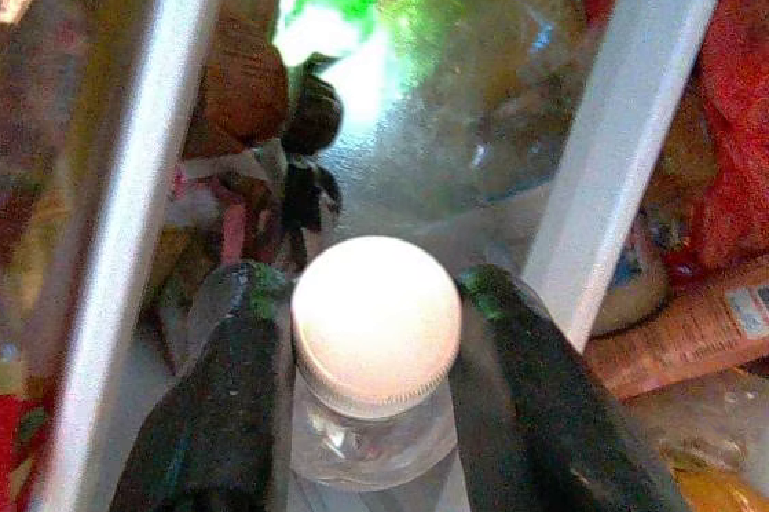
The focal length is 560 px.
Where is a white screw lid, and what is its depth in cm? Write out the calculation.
Location: (376, 303)
Edges: (370, 236), (384, 417)
Apparent span = sqrt((384 - 370)**2 + (417 - 236)**2) = 182 px
Real span ~ 2.9 cm
Depth = focal length * real span / apparent span = 560 * 2.9 / 182 = 8.9 cm
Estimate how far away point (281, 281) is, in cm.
9.2
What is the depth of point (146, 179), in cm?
14.5
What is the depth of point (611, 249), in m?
0.228
